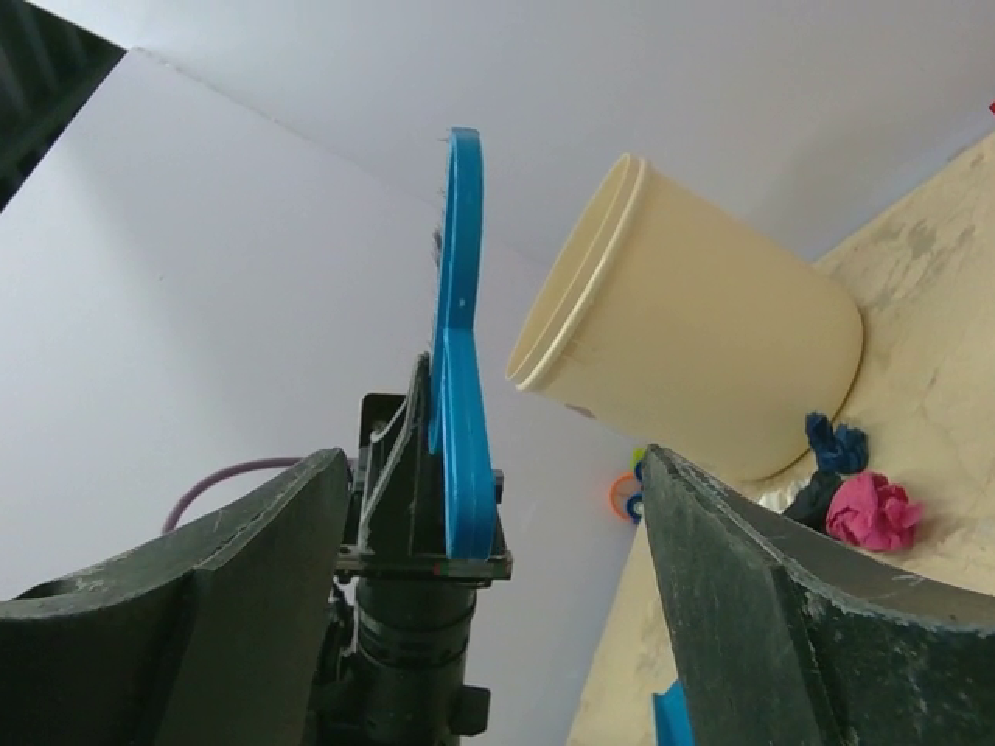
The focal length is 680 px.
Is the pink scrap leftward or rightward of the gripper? right
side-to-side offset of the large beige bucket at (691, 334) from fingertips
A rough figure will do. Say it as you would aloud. right: six inches
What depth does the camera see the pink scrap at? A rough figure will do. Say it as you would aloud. sixteen inches
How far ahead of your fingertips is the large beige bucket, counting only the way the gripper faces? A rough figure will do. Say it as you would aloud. twelve inches
